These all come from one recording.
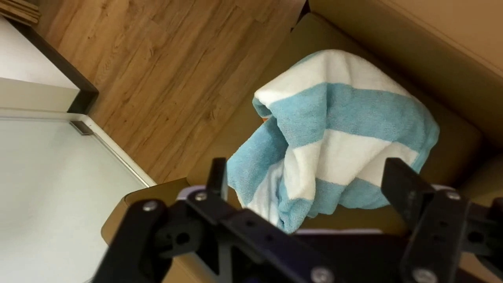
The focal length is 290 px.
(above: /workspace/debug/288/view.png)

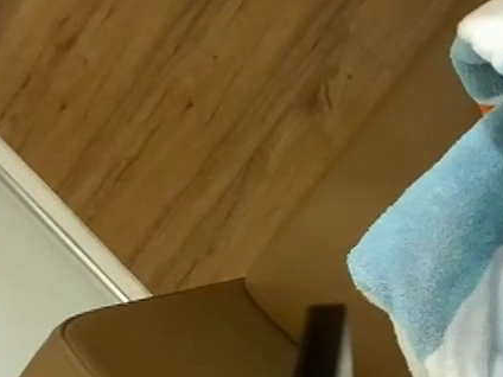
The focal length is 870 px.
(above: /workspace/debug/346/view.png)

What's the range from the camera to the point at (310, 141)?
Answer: 124.9 centimeters
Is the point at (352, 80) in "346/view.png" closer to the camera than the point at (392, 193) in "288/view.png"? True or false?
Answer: False
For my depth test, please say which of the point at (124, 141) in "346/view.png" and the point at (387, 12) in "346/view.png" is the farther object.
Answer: The point at (124, 141) in "346/view.png"
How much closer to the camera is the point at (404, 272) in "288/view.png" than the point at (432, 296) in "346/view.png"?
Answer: 41.1 centimeters
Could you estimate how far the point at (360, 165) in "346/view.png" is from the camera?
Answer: 78.7 centimeters
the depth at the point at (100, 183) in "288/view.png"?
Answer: 118.7 centimeters
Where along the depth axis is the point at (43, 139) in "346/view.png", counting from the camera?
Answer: 148.6 centimeters
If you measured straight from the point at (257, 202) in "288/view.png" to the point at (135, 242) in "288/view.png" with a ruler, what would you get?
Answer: 41.9 centimeters
